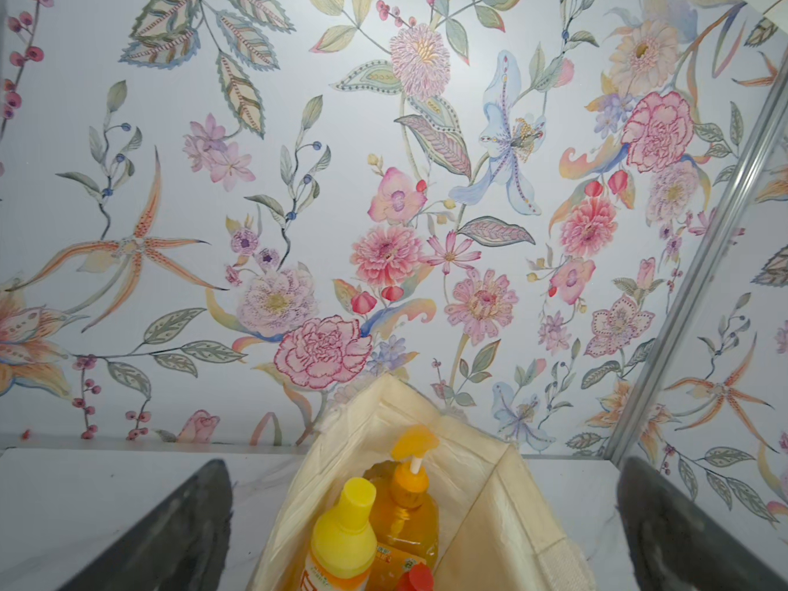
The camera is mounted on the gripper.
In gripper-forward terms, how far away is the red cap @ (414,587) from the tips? about 9.8 centimeters
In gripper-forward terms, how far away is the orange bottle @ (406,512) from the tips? about 16.6 centimeters
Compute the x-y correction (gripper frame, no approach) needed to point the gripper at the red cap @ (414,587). left 0.9 centimeters, down 25.4 centimeters
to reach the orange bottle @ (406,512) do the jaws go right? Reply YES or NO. NO
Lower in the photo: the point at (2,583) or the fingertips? the point at (2,583)
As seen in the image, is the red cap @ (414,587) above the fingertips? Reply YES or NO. NO
